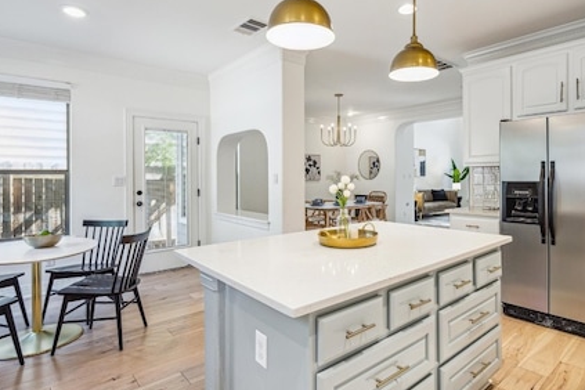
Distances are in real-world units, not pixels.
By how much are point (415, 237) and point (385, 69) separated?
10.4ft

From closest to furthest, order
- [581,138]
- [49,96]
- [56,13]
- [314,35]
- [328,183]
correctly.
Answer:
[314,35]
[581,138]
[56,13]
[49,96]
[328,183]

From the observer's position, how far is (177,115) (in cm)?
509

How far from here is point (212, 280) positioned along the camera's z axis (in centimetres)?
170

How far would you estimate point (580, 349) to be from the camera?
2444 mm

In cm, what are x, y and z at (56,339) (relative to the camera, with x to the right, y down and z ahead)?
(-163, 101, 293)

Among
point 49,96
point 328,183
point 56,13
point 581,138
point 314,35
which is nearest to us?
point 314,35

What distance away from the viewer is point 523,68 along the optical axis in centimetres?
318

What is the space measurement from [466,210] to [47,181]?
4.52 metres

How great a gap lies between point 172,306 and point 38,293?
108 cm

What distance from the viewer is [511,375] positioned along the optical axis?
2205 millimetres

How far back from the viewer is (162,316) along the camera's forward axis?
3.58 m

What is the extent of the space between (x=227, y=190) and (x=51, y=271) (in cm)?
245

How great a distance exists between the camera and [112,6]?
3162 millimetres

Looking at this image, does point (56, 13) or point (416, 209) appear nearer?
point (56, 13)

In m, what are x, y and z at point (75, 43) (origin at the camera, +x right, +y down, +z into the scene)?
(-2.21, -1.59, 4.11)

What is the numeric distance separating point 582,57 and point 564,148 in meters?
0.91

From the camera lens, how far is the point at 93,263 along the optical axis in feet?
12.8

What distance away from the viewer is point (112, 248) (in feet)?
14.3

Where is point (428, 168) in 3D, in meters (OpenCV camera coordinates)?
(4.27, -0.85, 10.92)

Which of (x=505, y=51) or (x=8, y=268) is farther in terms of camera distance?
(x=8, y=268)

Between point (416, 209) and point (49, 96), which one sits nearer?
point (49, 96)

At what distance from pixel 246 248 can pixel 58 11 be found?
9.33 feet
